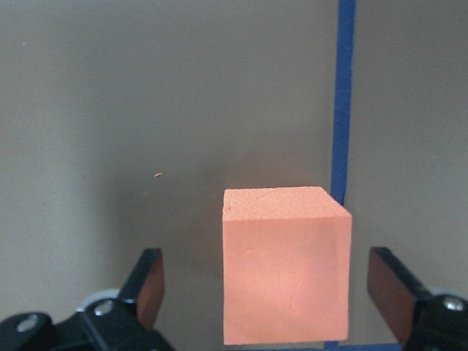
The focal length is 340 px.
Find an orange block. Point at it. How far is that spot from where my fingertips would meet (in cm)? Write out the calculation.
Where the fingertips would meet: pixel (264, 257), depth ≈ 15.9 cm
Orange block: pixel (287, 235), depth ≈ 15.7 cm
Ahead = object depth - fingertip depth = 15.7 - 15.9 = -0.2 cm
Right of the fingertips ≈ 1.0 cm
Down from the fingertips ≈ -1.0 cm
Total distance = sqrt(ahead^2 + right^2 + down^2) = sqrt((-0.2)^2 + 1.0^2 + (-1.0)^2) = 1.4 cm
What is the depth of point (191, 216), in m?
0.216
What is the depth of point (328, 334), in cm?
16.6
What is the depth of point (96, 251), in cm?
21.9
